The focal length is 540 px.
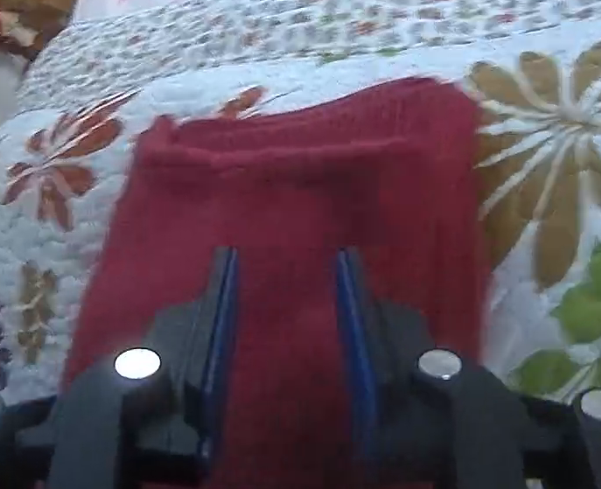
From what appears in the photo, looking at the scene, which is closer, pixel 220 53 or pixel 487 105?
pixel 487 105

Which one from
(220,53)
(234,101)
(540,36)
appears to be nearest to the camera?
(540,36)

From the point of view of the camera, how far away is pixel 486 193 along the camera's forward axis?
0.209m

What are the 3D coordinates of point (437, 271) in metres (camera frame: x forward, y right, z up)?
(0.192, 0.050, -0.011)

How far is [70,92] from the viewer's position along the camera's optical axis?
0.537 metres

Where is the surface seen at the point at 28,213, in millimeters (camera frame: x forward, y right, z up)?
(440, -244, 19)

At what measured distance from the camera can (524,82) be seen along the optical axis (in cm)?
22.7

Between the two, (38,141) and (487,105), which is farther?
(38,141)

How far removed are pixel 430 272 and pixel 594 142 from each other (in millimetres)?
86

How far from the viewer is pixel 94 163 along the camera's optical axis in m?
0.402

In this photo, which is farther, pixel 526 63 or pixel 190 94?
pixel 190 94

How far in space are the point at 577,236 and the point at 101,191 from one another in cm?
33.2

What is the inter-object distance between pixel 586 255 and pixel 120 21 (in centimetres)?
57.3

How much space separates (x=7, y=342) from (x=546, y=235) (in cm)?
44.7

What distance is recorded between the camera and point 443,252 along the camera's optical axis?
0.642 feet

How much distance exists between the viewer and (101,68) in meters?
0.531

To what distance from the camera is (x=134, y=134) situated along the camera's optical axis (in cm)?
38.3

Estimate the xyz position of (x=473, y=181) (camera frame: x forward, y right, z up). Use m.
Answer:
(0.210, 0.071, 0.024)

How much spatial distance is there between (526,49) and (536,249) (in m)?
0.121

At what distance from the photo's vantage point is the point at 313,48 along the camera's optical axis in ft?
1.197

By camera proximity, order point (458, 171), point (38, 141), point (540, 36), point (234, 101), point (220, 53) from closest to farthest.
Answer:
point (458, 171)
point (540, 36)
point (234, 101)
point (220, 53)
point (38, 141)

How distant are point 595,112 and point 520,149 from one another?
0.038m

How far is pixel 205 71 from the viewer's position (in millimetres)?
397
